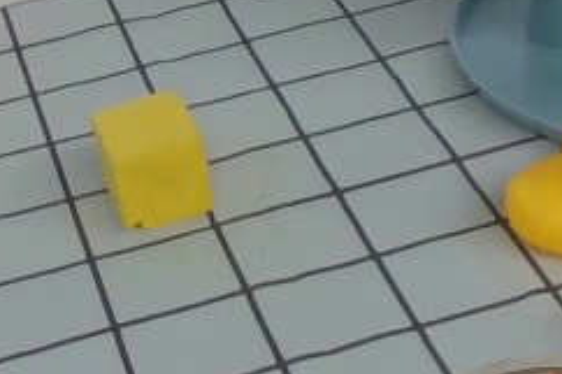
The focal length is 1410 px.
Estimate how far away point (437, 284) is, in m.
0.496
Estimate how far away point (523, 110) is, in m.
0.555
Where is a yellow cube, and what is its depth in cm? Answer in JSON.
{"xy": [154, 159], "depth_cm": 51.7}
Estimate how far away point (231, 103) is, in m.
0.600
